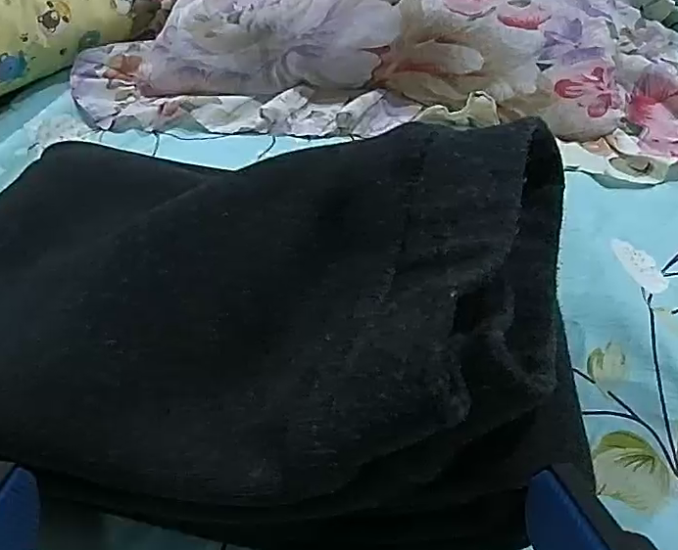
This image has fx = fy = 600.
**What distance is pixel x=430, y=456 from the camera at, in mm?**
Approx. 126 millimetres

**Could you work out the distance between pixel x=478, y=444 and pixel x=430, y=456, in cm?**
Approx. 1.3 centimetres

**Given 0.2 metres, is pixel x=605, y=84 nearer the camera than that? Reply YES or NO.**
NO

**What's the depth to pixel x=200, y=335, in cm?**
Approx. 15.3 centimetres

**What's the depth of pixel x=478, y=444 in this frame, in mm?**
Approx. 132 millimetres

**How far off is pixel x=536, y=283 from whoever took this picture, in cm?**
Approx. 15.3 centimetres

